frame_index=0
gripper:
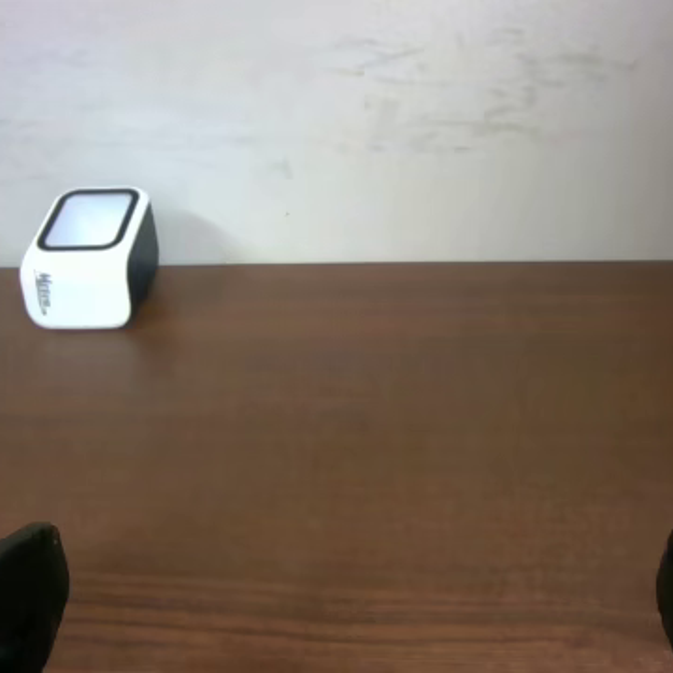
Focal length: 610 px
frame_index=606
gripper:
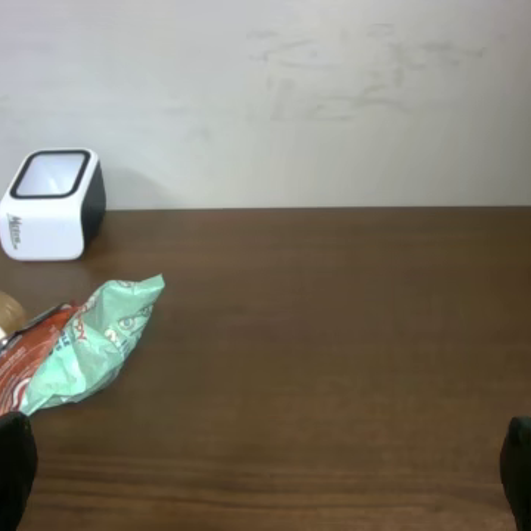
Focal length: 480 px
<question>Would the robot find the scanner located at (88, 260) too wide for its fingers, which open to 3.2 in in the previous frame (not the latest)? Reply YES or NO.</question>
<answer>YES</answer>
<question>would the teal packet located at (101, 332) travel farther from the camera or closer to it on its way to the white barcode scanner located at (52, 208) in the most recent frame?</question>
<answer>farther</answer>
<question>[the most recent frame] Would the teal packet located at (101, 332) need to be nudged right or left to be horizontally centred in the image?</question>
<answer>right</answer>
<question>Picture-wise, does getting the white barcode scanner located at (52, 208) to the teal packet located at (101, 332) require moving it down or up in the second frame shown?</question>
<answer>down</answer>
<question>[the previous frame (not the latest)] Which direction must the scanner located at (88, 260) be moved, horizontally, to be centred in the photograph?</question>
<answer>right</answer>
